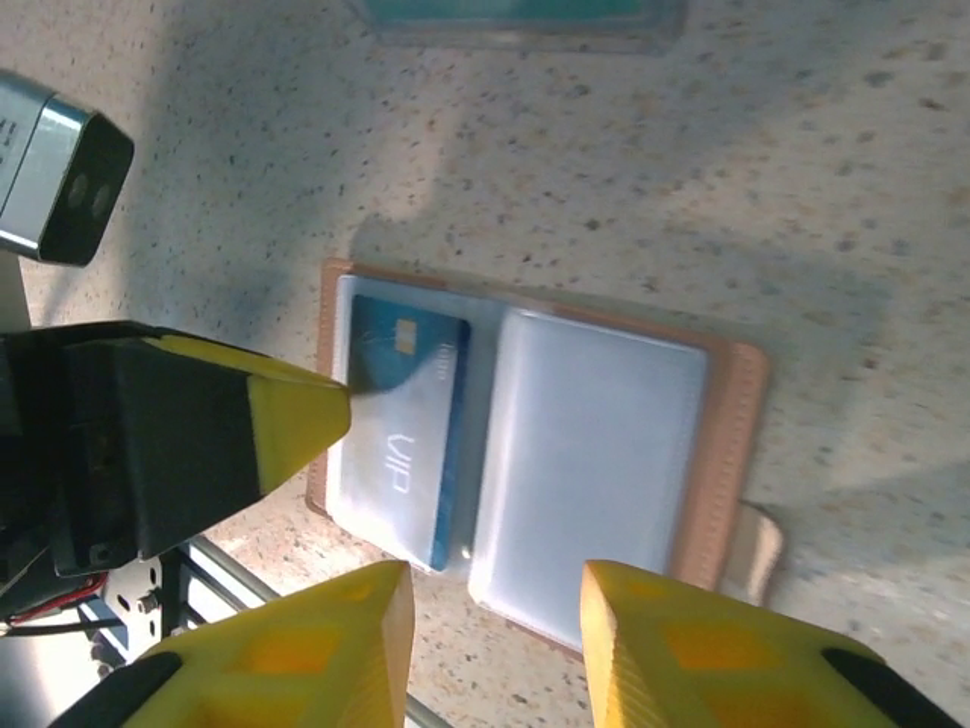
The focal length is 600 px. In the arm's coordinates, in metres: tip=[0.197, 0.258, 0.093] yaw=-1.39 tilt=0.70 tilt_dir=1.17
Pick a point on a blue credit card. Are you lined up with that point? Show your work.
Blue credit card: pixel (409, 352)
Spot straight below the gripper: (661, 478)
Error right in the image ~ -0.084 m
Error up in the image ~ 0.031 m
Image right, in the arm's axes = (cos(yaw), sin(yaw)) = (cos(-1.39), sin(-1.39)) = (0.180, -0.984)
Image up, in the arm's axes = (-sin(yaw), cos(yaw)) = (0.984, 0.180)
Move = error right * image right + error up * image up = -0.084 * (0.180, -0.984) + 0.031 * (0.984, 0.180) = (0.015, 0.088) m
Target = tip + move = (0.197, 0.258) + (0.015, 0.088) = (0.212, 0.346) m
Length of the move = sqrt(0.015**2 + 0.088**2) = 0.089 m
Lined up (within 0.02 m)? 0.089 >= 0.02, so no
